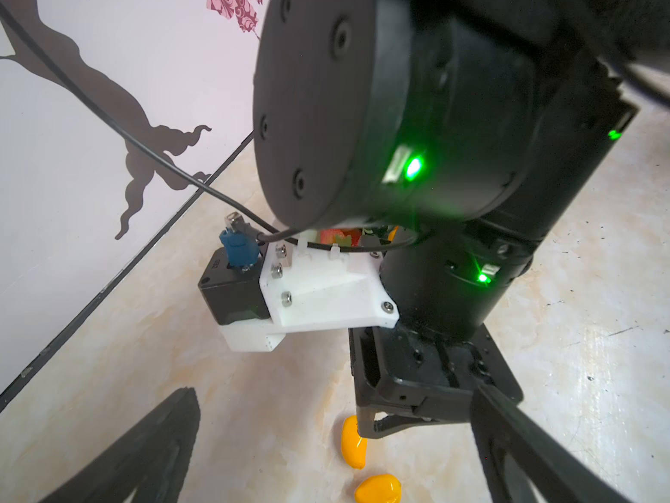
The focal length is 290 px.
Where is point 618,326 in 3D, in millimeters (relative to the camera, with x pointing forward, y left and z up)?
(305, -293, -72)

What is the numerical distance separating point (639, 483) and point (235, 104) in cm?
74.7

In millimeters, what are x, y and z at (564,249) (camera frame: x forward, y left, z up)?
(360, -283, 2)

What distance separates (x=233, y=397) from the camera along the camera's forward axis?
0.322 m

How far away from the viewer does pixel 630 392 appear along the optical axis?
0.898ft

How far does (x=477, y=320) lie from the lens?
0.135m

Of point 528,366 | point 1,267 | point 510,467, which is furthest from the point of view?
point 1,267

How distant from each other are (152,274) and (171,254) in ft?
0.123

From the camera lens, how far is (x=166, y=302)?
403 millimetres

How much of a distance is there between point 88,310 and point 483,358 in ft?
1.758

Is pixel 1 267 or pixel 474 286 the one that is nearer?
pixel 474 286

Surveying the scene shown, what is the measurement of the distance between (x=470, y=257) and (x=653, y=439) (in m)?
0.297

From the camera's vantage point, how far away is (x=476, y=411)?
9.3cm

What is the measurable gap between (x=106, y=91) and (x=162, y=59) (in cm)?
10.6

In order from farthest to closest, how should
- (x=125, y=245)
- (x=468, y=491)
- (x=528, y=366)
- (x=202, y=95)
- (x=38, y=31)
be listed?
(x=202, y=95) → (x=125, y=245) → (x=38, y=31) → (x=528, y=366) → (x=468, y=491)

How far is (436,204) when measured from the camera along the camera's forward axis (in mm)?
74

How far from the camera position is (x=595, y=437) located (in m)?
0.260

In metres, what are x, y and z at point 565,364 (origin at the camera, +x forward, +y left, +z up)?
(0.293, -0.229, -0.105)

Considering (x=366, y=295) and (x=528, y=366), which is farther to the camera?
(x=528, y=366)

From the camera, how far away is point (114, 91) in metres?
0.409

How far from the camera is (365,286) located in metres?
0.145

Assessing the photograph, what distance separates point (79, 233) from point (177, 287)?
0.163m
